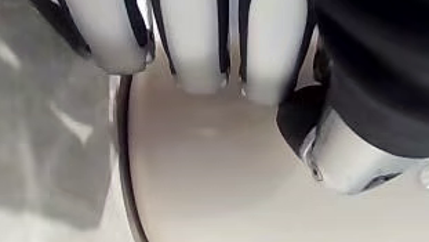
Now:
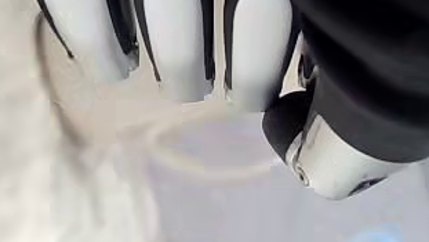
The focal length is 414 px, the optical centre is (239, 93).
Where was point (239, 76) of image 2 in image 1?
moved
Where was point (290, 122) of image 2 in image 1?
on the gripper
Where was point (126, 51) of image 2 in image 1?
on the gripper
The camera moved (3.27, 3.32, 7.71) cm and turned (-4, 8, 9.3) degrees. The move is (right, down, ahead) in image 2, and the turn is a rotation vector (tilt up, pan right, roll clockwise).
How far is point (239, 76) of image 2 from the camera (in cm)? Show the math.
Same point in image 1: it moved, so can't triangulate
Depth by eye: about 9.9 cm
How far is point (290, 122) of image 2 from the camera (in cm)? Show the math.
Same point in image 1: it moves with the camera, so can't triangulate
Depth by eye: about 10.5 cm
